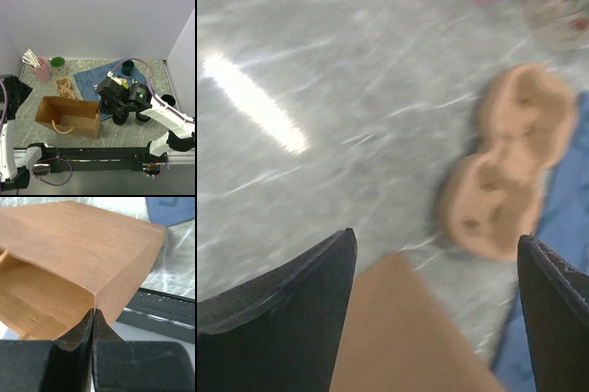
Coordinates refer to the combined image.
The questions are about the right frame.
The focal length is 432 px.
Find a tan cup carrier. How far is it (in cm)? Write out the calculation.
Pixel: (509, 171)
Opposite edges: (466, 252), (550, 71)
Apparent size = sqrt((550 - 466)^2 + (252 - 71)^2) = 200 px
True size ≈ 21.8 cm
Depth = focal length * true size / apparent size = 432 * 21.8 / 200 = 47.1 cm
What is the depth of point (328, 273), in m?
0.119
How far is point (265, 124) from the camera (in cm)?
40.8
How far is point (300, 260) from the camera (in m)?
0.114
